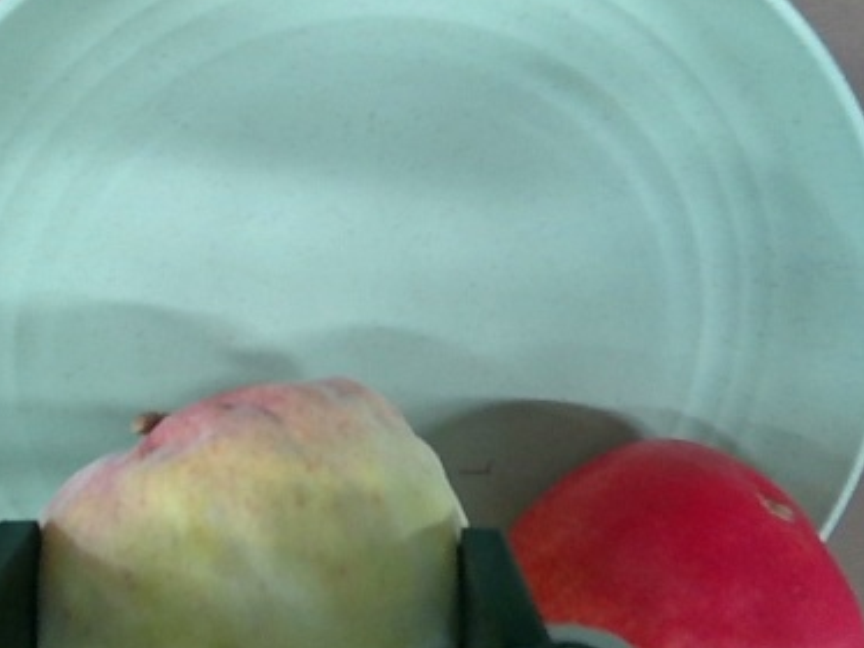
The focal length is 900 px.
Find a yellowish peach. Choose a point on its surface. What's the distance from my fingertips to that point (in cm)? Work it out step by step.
Where the fingertips would meet: at (257, 561), depth ≈ 16.4 cm
Yellowish peach: at (258, 579), depth ≈ 12.8 cm
Ahead = object depth - fingertip depth = 12.8 - 16.4 = -3.6 cm
Right of the fingertips ≈ 0.2 cm
Down from the fingertips ≈ -1.0 cm
Distance = √(ahead² + right² + down²) = √((-3.6)² + 0.2² + (-1.0)²) = 3.7 cm
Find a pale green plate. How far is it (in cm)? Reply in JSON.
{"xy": [357, 137], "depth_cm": 19.0}
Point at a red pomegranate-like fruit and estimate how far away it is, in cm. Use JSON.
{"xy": [693, 568], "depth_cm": 16.8}
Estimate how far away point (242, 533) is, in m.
0.13
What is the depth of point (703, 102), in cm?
18.7
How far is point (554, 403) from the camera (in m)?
0.21
